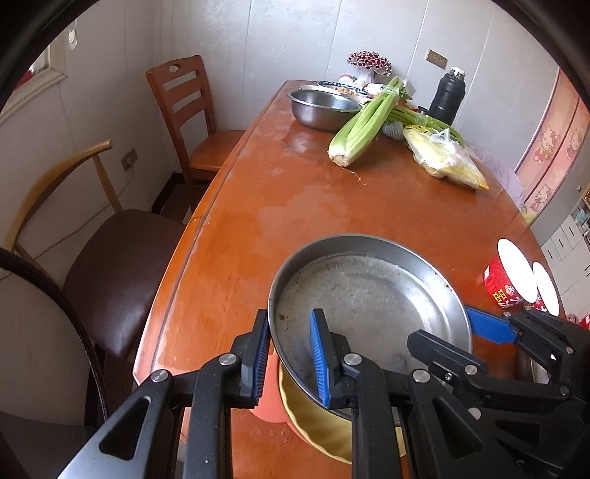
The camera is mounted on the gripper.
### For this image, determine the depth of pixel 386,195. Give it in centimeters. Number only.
31.4

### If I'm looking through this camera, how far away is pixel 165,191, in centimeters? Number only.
116.1

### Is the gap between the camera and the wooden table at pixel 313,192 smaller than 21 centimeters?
No

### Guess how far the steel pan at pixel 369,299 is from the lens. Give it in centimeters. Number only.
14.8

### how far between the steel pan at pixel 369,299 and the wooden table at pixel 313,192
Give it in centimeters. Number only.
18.7

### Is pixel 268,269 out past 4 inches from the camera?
Yes

